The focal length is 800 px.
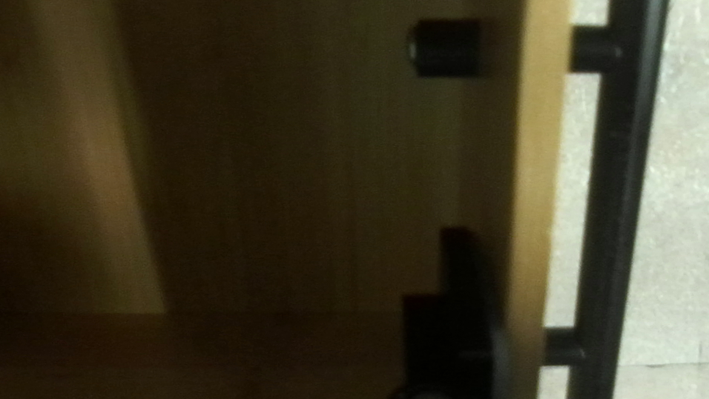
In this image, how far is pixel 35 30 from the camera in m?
0.237

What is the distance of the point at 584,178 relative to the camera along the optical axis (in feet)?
0.862

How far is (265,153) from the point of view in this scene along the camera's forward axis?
25.2 cm

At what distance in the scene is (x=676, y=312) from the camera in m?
0.282

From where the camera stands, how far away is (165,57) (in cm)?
23.9

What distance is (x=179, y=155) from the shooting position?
0.254 m

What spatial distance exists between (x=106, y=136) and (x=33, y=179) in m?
0.029

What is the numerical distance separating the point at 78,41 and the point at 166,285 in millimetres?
85

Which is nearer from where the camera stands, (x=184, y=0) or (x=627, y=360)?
(x=184, y=0)

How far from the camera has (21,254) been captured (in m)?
0.273

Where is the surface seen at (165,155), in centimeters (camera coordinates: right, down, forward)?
(-5.8, -1.3, 25.4)

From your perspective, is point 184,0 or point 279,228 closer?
point 184,0

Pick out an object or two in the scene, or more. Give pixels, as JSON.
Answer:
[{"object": "drawer", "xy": [546, 133]}]

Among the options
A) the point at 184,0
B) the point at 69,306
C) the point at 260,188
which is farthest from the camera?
the point at 69,306

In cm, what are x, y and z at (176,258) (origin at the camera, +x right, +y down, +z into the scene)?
(-5.9, 2.0, 27.2)

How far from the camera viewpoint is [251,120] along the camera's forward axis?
9.70 inches

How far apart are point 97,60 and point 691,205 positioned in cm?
19.5

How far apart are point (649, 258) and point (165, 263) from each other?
0.547 ft
